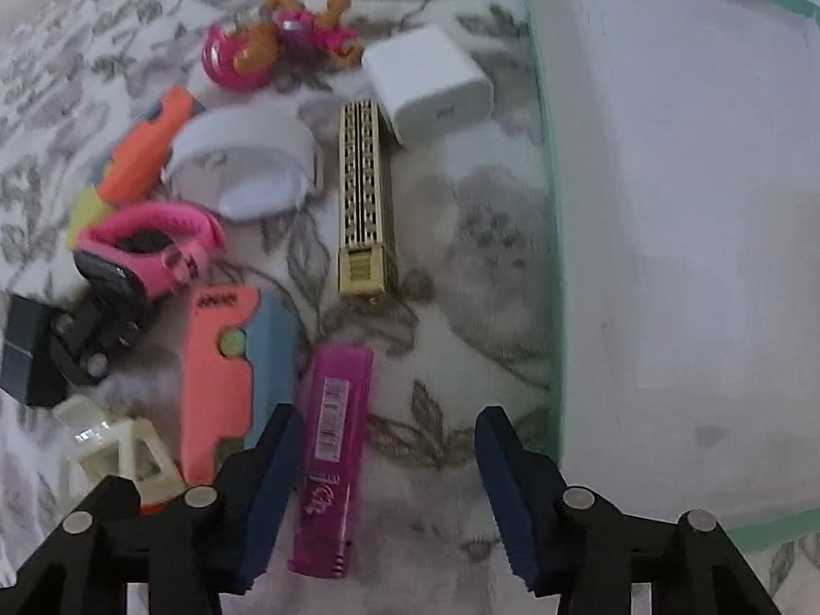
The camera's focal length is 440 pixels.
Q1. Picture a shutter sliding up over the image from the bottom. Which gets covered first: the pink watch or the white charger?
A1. the pink watch

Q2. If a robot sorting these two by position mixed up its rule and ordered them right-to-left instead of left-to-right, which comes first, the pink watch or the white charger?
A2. the white charger

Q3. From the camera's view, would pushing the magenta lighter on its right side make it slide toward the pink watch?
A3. yes

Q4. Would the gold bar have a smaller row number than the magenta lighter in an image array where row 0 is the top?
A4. yes

